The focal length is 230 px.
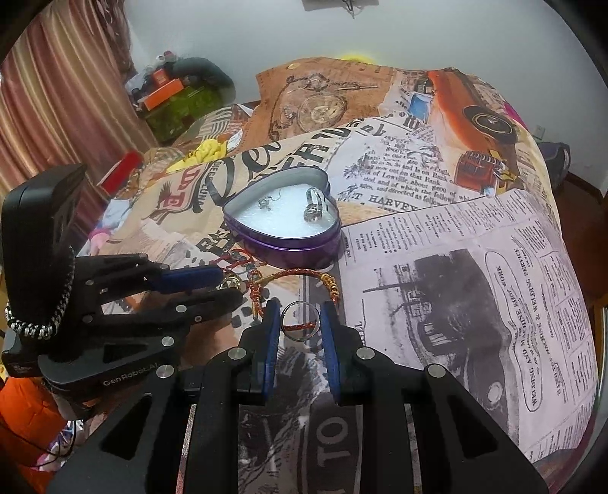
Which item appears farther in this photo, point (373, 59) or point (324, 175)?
point (373, 59)

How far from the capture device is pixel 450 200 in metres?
0.19

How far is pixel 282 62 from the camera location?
1.14m

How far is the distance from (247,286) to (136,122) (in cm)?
193.0

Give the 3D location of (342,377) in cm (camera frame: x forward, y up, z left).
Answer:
(7.0, -4.2, -1.6)

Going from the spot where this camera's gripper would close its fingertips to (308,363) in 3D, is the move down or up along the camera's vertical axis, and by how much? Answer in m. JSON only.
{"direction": "down", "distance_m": 0.029}

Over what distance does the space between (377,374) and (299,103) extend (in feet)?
1.97

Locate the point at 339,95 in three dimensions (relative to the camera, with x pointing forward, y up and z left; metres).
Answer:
(0.479, 0.383, -0.105)

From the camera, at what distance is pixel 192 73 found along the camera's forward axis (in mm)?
1113

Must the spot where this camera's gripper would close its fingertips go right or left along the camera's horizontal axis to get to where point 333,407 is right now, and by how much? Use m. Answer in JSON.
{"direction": "right", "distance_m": 0.018}

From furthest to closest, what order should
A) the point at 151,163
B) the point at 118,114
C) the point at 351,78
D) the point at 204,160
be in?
the point at 118,114, the point at 151,163, the point at 204,160, the point at 351,78

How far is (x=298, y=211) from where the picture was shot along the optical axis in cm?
20.1

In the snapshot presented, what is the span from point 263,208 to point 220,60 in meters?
1.73

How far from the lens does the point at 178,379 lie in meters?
0.06

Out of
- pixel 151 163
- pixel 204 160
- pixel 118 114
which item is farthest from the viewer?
pixel 118 114

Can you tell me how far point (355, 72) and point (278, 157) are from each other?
18.52 inches

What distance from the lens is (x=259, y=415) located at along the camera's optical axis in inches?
4.00

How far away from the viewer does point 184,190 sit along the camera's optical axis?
0.32 metres

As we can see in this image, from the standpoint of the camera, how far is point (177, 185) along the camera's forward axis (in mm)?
341

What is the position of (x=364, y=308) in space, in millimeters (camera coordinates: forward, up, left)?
(148, -38, -45)

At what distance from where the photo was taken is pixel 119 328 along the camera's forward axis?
0.10m

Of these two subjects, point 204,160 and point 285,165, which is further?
point 204,160

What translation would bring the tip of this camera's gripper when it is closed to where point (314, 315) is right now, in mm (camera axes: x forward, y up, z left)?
(23, -7, -11)

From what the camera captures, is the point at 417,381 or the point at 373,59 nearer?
the point at 417,381

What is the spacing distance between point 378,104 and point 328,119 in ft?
0.42

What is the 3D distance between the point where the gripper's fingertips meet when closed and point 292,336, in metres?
0.02

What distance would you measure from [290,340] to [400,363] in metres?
0.07
